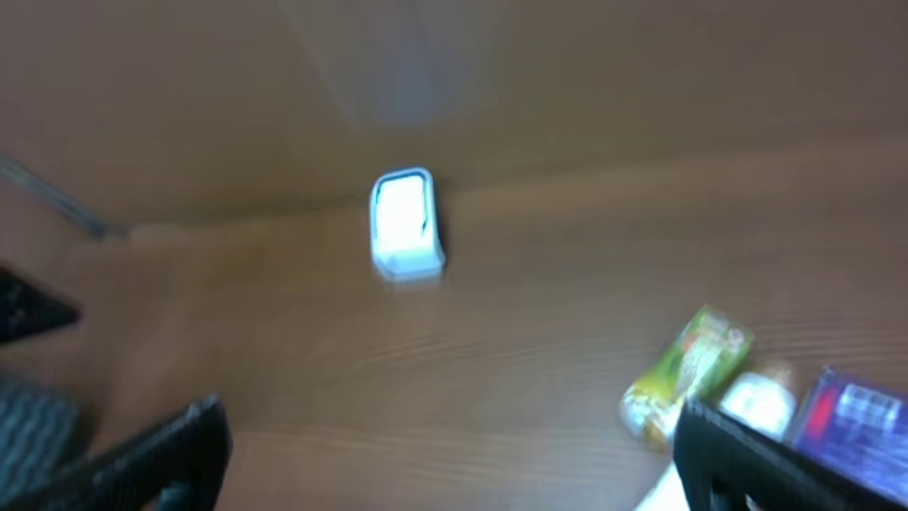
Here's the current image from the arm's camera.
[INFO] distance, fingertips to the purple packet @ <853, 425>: 42 cm
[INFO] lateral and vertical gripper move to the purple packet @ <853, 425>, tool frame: 32 cm right, 20 cm down
